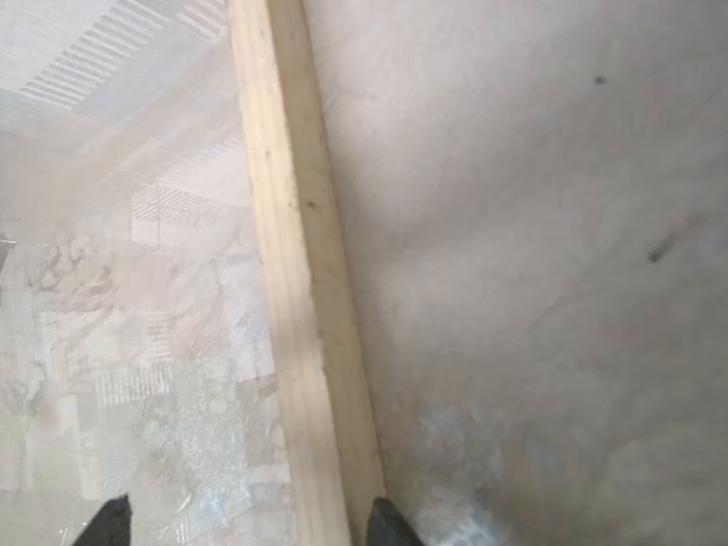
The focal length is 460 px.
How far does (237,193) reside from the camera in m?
0.143

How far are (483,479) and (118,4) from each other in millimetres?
211

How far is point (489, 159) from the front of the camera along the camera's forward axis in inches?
4.41

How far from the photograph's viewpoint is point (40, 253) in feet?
0.643

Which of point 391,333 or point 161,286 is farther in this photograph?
point 161,286

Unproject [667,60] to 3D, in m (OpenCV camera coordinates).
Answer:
(0.053, -0.036, 0.100)

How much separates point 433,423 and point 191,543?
3.65 inches

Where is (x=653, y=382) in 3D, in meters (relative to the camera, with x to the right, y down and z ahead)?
(0.050, 0.018, 0.098)

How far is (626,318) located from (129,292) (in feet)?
0.500

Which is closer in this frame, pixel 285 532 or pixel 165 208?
pixel 285 532

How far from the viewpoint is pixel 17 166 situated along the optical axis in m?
0.212

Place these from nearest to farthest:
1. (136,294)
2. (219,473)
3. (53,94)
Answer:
(219,473) → (136,294) → (53,94)

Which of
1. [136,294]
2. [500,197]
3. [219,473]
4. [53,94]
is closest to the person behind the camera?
[500,197]

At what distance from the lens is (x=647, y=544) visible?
97 millimetres

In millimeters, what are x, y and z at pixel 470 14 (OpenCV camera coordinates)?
(23, -57, 116)

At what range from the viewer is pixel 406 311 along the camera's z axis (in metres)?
0.118

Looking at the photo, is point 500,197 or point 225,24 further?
point 225,24

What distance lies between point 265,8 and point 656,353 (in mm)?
117

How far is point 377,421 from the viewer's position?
11.9 cm

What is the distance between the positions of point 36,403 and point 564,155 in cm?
22.9

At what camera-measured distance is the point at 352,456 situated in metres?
0.110

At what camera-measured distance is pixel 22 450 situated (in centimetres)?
19.3

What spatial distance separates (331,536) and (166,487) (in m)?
0.076
